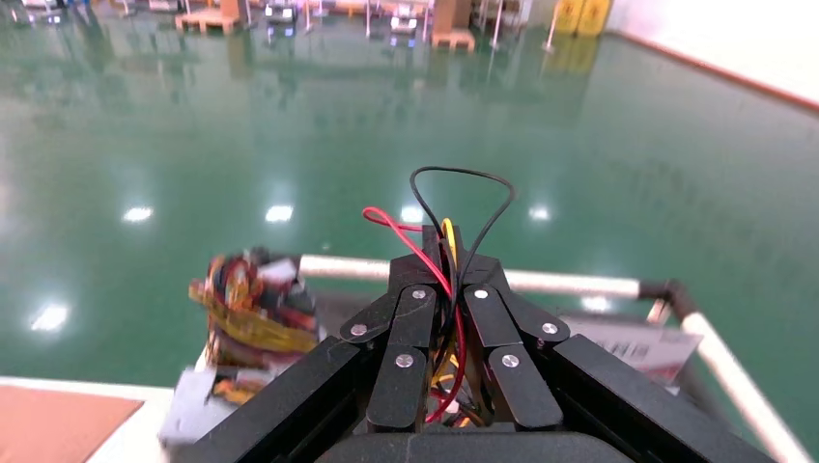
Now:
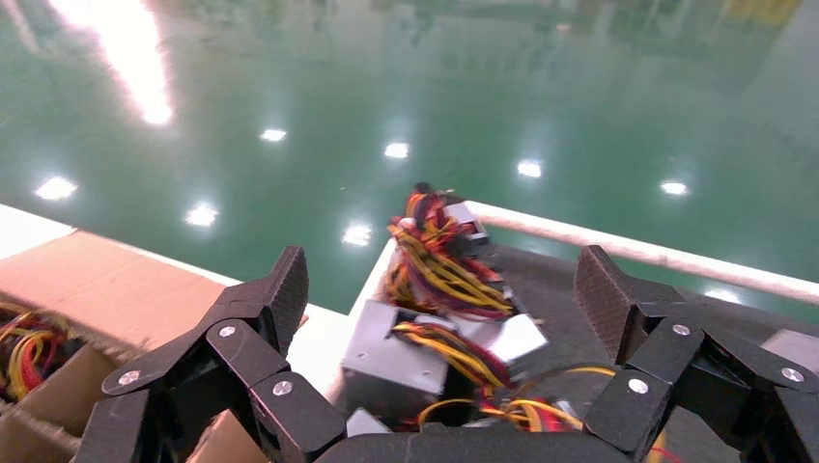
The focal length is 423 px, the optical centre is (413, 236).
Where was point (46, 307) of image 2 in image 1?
out of view
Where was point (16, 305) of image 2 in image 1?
out of view
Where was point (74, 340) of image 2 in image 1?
out of view
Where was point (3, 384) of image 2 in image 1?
out of view
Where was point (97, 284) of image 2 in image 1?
out of view
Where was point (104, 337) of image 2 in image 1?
out of view
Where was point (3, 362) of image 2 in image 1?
out of view
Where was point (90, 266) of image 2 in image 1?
out of view
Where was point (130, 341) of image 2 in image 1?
out of view
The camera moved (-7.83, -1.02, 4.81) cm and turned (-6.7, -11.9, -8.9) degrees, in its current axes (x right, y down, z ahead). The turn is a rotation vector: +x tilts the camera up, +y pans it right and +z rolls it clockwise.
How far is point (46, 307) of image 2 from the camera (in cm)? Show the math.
Same point in image 1: out of view, so can't triangulate
Estimated depth ≈ 44.8 cm
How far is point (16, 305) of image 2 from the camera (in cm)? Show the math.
Same point in image 1: out of view, so can't triangulate
Estimated depth ≈ 44.9 cm
